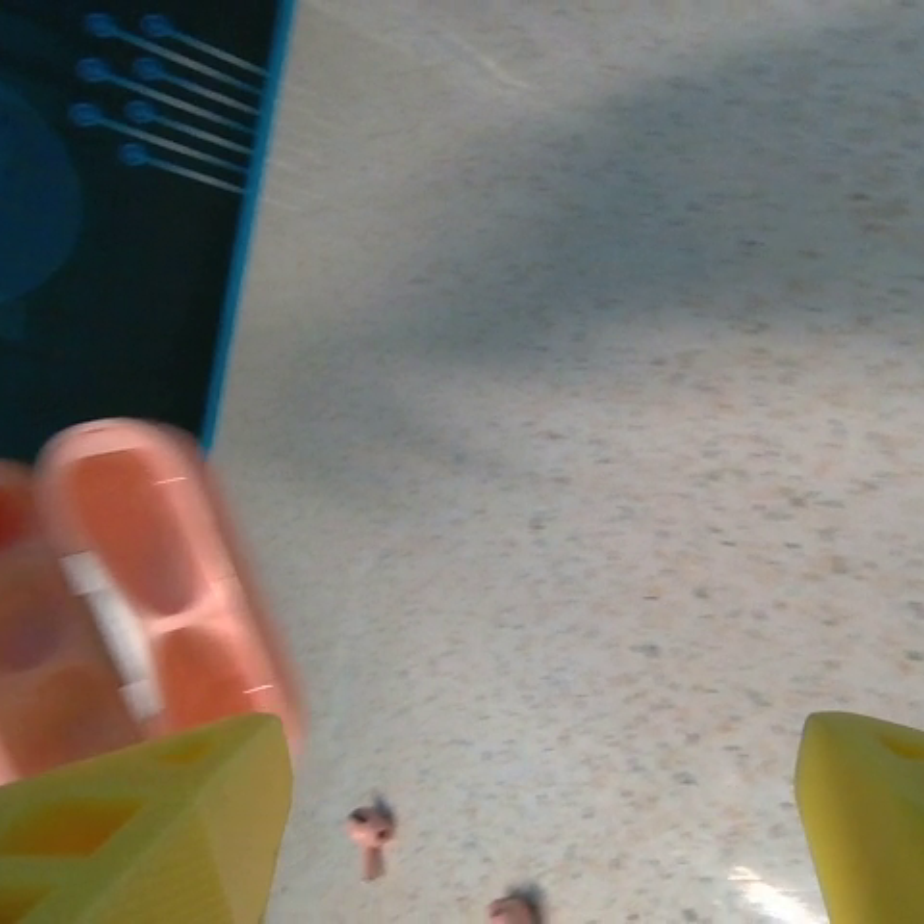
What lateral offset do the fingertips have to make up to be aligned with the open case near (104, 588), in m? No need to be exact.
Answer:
Left: 0.06 m
